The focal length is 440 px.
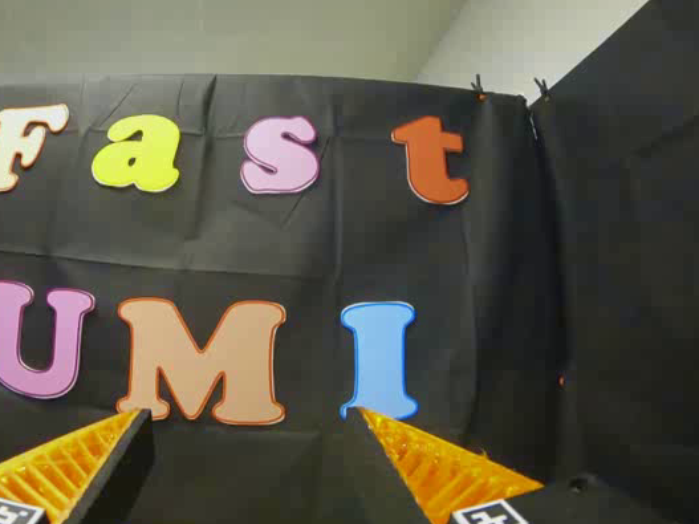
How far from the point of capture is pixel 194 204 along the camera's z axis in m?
0.981

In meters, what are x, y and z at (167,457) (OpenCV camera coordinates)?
(-0.355, 0.471, 0.774)

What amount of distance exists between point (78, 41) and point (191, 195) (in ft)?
7.911

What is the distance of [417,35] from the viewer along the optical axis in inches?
101.89

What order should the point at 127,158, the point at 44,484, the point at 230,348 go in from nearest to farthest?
the point at 44,484, the point at 230,348, the point at 127,158

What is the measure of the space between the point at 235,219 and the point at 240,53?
7.499ft

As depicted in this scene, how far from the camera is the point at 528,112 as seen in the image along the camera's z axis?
126.1 centimetres

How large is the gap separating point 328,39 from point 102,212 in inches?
91.76

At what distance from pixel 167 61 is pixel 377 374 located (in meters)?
2.830

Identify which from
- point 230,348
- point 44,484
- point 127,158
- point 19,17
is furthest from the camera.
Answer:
point 19,17

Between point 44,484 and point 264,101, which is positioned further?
point 264,101

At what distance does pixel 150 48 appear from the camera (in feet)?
7.984

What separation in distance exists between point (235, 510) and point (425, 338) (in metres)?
0.589

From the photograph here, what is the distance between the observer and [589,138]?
1039 mm

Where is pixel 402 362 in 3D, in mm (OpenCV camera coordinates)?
(122, 243, 924)

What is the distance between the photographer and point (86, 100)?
106.9cm

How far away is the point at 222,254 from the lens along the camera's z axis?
3.102 feet

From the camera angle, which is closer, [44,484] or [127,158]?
[44,484]

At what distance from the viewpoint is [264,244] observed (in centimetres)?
96.7

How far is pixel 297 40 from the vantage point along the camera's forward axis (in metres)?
2.588

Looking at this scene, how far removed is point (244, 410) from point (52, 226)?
693 mm

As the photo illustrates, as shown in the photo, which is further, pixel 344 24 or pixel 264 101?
pixel 344 24

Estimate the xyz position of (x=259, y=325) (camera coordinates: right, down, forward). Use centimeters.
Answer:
(-18.6, 15.2, 90.0)
